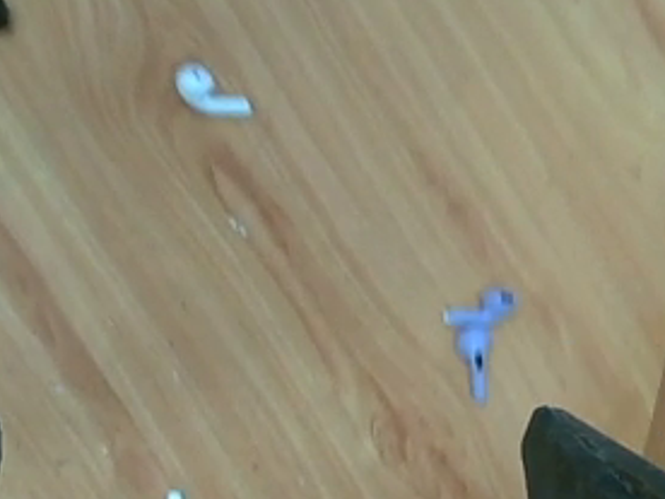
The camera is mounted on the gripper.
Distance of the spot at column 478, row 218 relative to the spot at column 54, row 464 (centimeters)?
21.1

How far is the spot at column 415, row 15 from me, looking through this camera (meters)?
0.433

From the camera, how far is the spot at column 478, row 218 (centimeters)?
42.6

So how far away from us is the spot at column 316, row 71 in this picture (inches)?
16.3

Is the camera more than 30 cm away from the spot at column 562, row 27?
yep

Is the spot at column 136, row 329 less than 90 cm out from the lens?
yep

